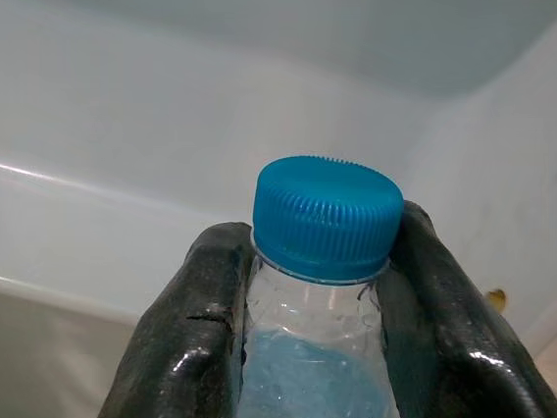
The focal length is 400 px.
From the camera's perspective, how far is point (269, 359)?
81mm

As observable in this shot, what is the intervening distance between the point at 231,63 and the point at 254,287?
0.099 m

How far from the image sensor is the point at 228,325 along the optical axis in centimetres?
6.2

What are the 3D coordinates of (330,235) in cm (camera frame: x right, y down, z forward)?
(0.9, 0.5, 6.9)

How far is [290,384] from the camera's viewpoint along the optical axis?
0.274 feet

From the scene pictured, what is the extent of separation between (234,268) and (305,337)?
22 millimetres

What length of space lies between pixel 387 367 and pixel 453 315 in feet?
0.089

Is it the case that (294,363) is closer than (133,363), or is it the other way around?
(133,363)

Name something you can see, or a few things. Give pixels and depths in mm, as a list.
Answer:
- blue cap [328,218]: 68 mm

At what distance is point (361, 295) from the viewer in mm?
79

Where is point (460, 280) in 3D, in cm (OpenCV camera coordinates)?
(3.1, 1.2, 6.8)

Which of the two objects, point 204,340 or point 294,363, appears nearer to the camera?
point 204,340

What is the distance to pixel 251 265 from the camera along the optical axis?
78 millimetres

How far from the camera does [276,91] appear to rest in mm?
151

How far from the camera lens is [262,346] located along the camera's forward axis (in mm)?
80

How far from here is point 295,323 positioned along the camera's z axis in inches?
3.10

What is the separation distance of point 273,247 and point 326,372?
30 millimetres
